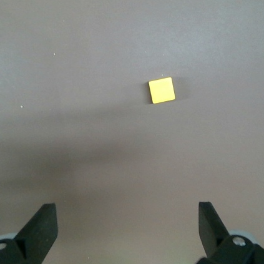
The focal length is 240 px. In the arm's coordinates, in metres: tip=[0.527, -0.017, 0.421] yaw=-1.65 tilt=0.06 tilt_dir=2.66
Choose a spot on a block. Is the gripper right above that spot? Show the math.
Block: at (162, 90)
Going straight down, the gripper lands at: (141, 112)
Error right in the picture ≈ 0.047 m
Error up in the picture ≈ 0.057 m
Picture right, in the arm's axes = (cos(yaw), sin(yaw)) = (cos(-1.65), sin(-1.65)) = (-0.079, -0.997)
Picture up, in the arm's axes = (-sin(yaw), cos(yaw)) = (0.997, -0.079)
Move = error right × picture right + error up × picture up = 0.047 × (-0.079, -0.997) + 0.057 × (0.997, -0.079) = (0.053, -0.051) m
Target = tip + move = (0.527, -0.017) + (0.053, -0.051) = (0.580, -0.068) m
Distance to move = √(0.053² + (-0.051)²) = 0.074 m
Lined up (within 0.02 m)? 0.074 ≥ 0.02, so no
